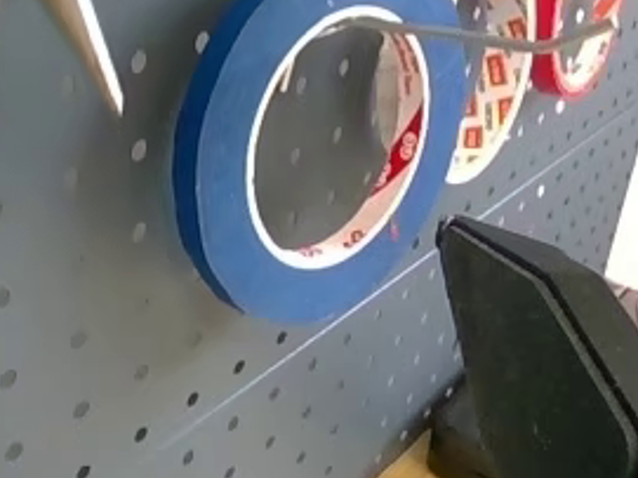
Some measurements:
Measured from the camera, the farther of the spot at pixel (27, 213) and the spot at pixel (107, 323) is the spot at pixel (107, 323).
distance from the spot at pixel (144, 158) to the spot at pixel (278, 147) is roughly 7.0 centimetres
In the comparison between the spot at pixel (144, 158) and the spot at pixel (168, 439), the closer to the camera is the spot at pixel (144, 158).
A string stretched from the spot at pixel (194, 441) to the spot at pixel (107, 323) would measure 8.5 centimetres.
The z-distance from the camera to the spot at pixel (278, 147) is 32.1 centimetres.
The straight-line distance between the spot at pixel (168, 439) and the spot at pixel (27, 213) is 12.3 centimetres.
